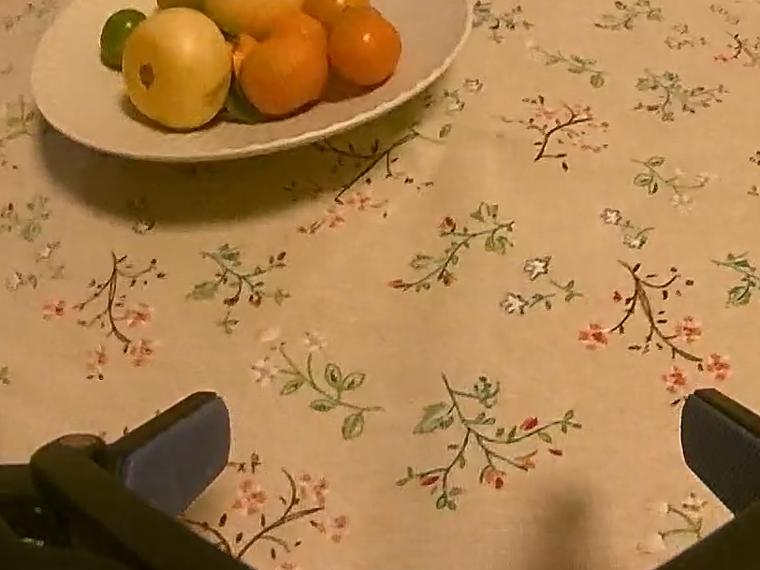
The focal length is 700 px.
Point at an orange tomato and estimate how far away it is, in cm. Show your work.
Location: (364, 41)
Edge pixels: (348, 81), (381, 14)
Size in the image = √((381 − 348)² + (81 − 14)²) = 75 px
Actual size ≈ 3.2 cm
Depth = focal length × actual size ÷ size in the image = 700 × 3.2 ÷ 75 = 29.9 cm
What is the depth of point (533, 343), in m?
0.235
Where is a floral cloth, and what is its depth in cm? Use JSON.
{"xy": [452, 320], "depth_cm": 24.2}
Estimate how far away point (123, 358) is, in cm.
22.6
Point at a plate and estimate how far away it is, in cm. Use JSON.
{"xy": [83, 100], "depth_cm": 27.6}
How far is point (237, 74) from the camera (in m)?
0.284
